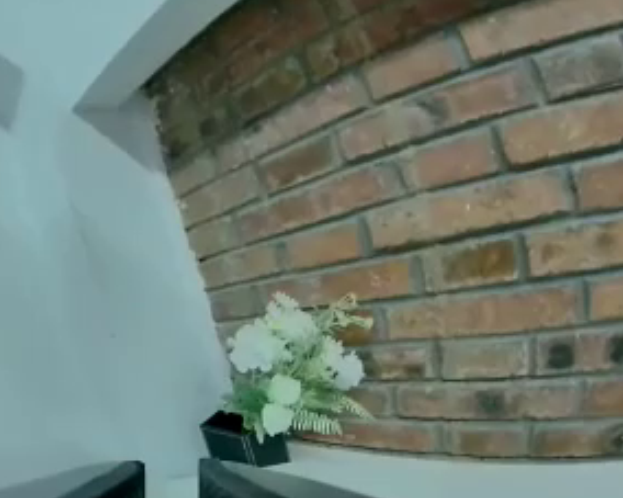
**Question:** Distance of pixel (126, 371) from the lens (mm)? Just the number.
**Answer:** 437

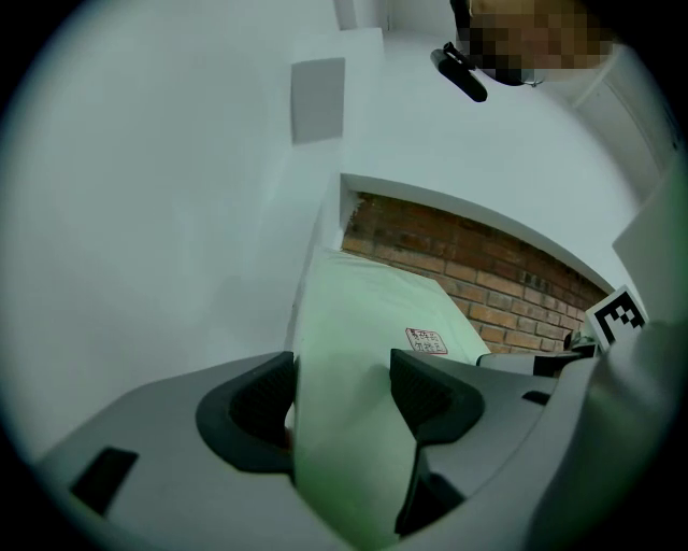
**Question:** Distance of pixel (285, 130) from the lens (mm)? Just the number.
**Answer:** 354

